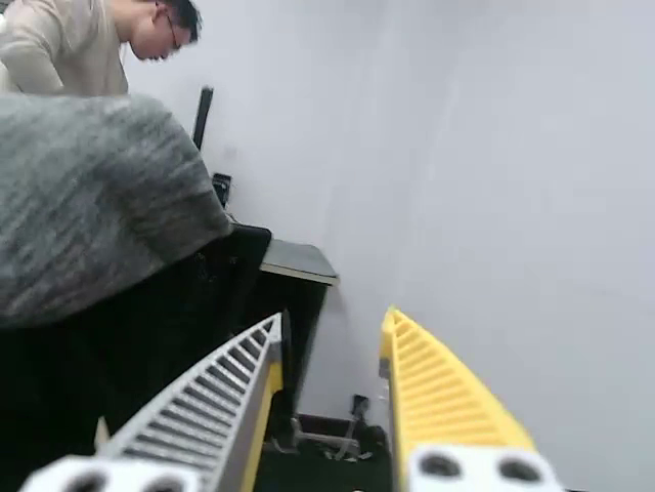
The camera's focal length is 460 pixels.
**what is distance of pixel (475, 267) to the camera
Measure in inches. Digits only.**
46.0

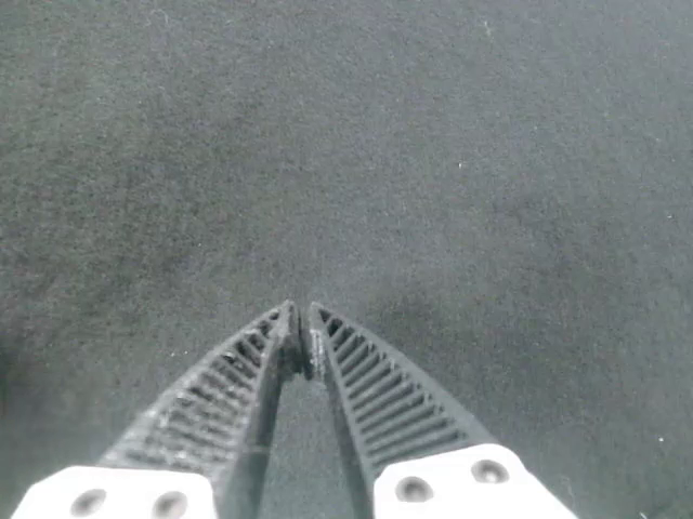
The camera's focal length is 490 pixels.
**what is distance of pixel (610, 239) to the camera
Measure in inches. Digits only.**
8.5

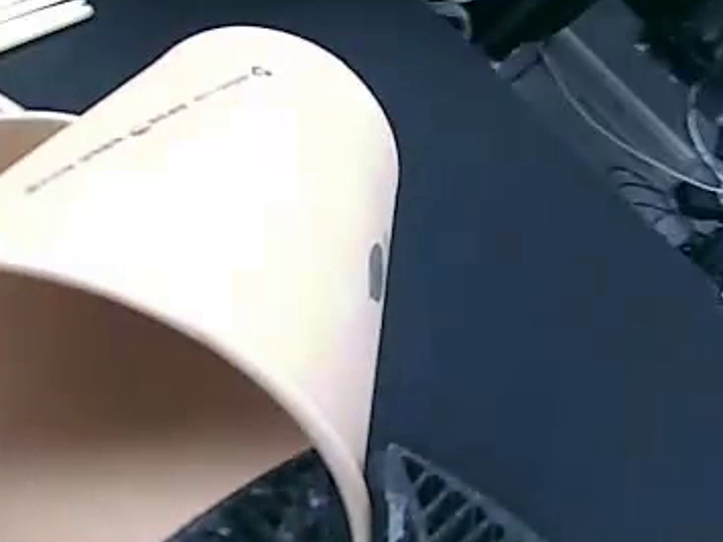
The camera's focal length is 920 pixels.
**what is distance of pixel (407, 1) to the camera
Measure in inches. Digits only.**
20.7

